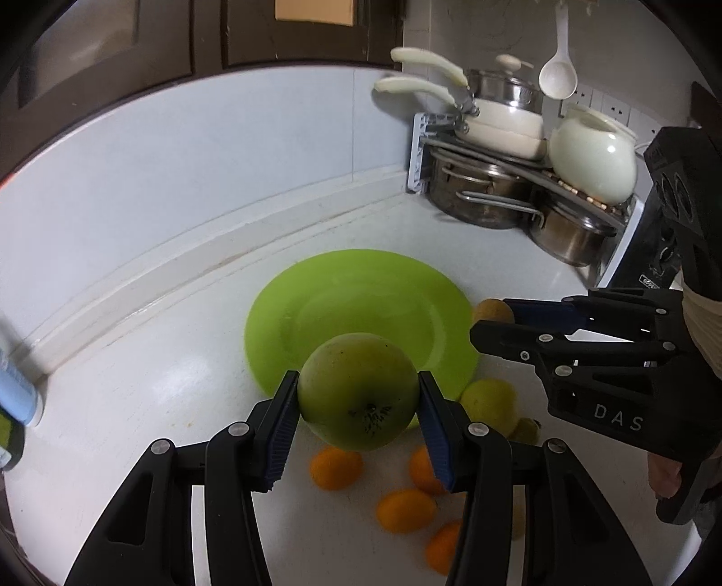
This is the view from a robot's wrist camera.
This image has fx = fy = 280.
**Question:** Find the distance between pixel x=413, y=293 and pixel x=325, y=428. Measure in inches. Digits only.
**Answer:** 8.8

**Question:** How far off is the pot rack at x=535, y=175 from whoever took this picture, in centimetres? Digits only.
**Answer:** 31.2

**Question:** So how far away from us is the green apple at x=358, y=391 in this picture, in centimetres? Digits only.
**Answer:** 9.0

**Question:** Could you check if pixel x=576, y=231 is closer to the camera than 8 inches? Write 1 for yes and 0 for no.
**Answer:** 0

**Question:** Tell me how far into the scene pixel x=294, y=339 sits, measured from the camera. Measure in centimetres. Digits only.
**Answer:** 25.2

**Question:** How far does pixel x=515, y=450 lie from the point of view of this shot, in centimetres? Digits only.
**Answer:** 6.6

